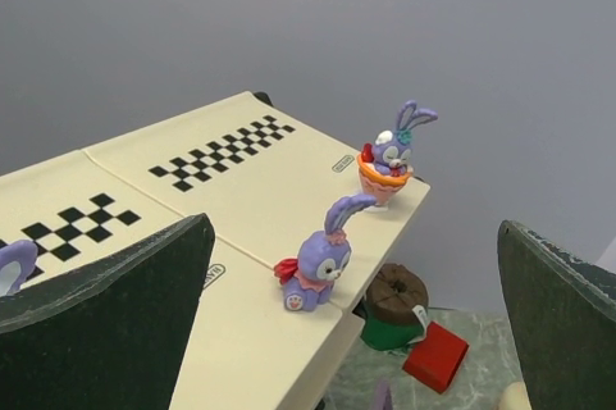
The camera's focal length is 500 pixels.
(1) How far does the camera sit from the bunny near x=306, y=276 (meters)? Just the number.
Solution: 0.31
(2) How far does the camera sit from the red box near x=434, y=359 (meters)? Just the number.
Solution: 0.89
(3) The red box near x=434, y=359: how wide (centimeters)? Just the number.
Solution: 8
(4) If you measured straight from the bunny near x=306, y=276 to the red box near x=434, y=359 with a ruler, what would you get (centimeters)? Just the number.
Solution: 66
